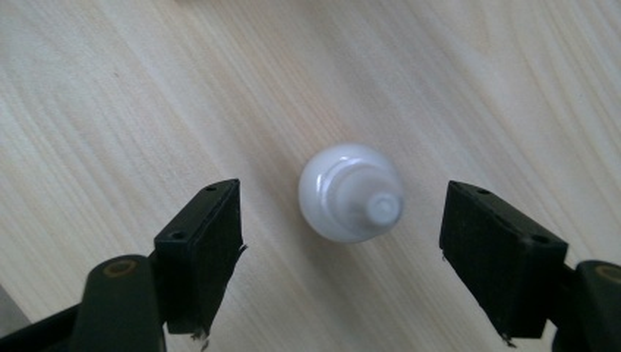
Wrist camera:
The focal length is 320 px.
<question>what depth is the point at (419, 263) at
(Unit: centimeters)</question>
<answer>~15.0 centimeters.</answer>
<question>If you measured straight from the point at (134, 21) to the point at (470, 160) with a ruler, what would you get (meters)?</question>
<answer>~0.163 meters.</answer>
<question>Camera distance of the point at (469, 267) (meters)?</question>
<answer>~0.087 meters.</answer>
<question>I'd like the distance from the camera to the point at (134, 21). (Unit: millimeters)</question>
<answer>~136 millimeters.</answer>
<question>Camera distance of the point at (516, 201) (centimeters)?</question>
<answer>~15.2 centimeters.</answer>
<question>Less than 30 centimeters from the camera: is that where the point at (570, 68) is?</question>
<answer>Yep.</answer>
